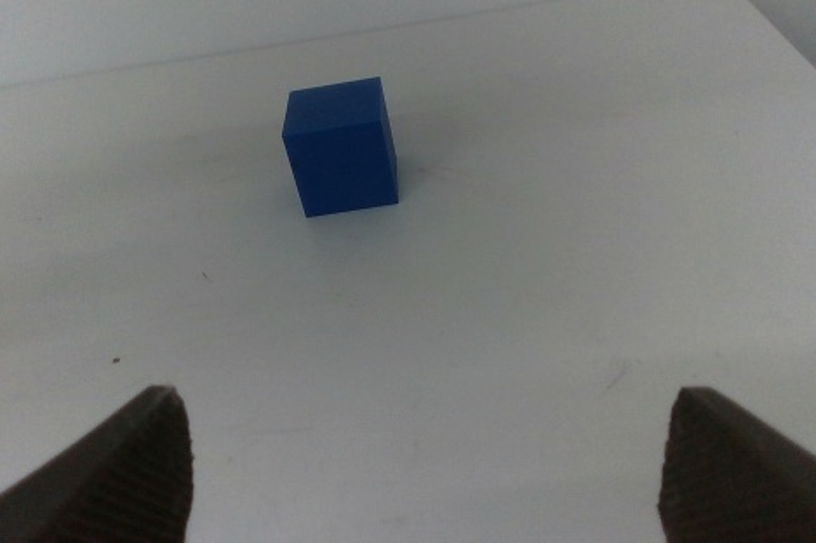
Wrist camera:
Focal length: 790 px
- the blue cube grip opening: 2.1 inches.
- the blue cube depth from viewpoint: 15.6 inches.
